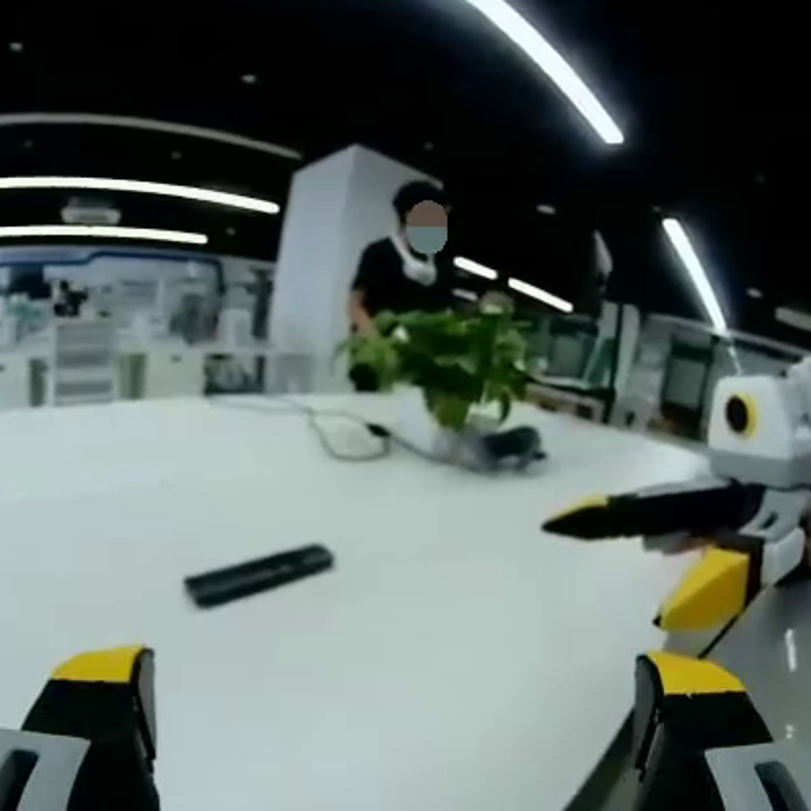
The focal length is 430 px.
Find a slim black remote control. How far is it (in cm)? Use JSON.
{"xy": [217, 587], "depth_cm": 33.7}
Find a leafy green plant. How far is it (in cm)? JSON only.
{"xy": [466, 360], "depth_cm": 74.7}
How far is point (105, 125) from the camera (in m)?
2.395
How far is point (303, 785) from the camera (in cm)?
18.2
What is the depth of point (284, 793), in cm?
17.3
